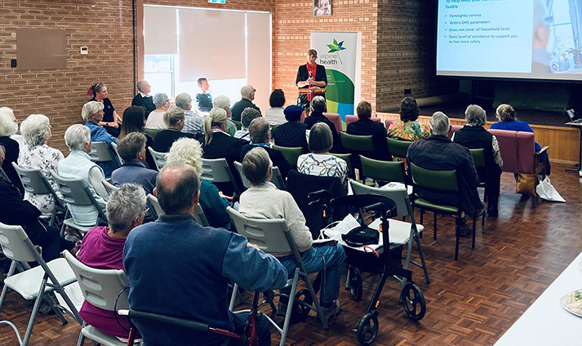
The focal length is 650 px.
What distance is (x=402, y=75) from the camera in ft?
42.2

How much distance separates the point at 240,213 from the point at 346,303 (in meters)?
1.33

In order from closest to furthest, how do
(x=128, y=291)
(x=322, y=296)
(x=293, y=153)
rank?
(x=128, y=291) < (x=322, y=296) < (x=293, y=153)

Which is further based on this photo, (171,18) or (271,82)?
(271,82)

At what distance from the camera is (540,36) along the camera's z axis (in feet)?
36.7

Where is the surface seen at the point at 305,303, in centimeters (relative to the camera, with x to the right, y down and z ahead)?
(9, 84, 420)

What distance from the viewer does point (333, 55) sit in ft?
41.1

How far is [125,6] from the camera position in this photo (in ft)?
35.2

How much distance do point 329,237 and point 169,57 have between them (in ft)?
26.1

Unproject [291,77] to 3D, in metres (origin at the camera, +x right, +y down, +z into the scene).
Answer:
(0.00, -1.95, 13.44)

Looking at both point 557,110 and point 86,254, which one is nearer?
point 86,254

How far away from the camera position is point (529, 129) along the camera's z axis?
25.1 ft

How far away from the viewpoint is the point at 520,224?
6827mm

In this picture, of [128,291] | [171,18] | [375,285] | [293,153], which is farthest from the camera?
[171,18]

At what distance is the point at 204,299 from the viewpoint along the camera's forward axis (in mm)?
2632

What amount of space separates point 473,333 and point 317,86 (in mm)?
7780

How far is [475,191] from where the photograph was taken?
5643 mm

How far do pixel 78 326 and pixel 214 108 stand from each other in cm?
236

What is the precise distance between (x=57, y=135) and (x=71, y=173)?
5.38 metres

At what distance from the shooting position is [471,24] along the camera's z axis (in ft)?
39.5

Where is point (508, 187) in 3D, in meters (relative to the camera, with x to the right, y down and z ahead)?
(2.84, 0.19, 8.53)

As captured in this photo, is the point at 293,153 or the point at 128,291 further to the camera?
the point at 293,153

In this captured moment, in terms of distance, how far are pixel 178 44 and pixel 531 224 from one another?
284 inches
